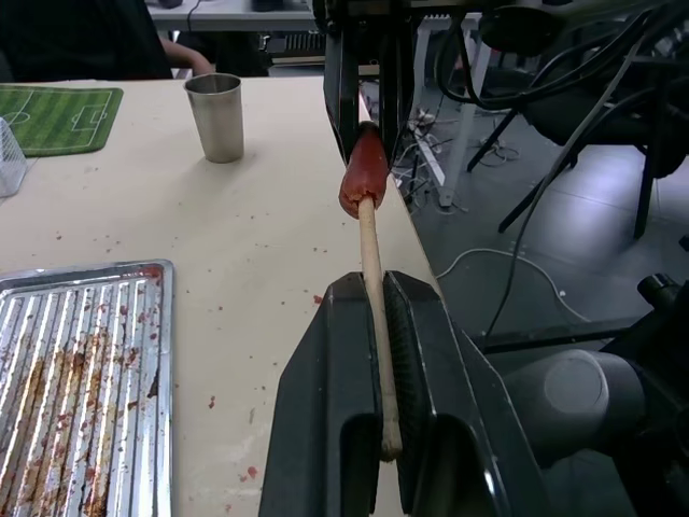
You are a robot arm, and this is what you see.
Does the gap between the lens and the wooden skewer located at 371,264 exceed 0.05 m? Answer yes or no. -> Yes
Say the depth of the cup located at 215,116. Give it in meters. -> Roughly 0.464 m.
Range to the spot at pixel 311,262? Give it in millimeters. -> About 377 mm.
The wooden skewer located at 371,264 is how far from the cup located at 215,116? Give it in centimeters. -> roughly 42.2 cm
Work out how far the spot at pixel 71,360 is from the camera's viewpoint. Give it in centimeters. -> It's roughly 28.8 cm from the lens.
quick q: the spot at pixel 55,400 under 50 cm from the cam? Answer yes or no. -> Yes
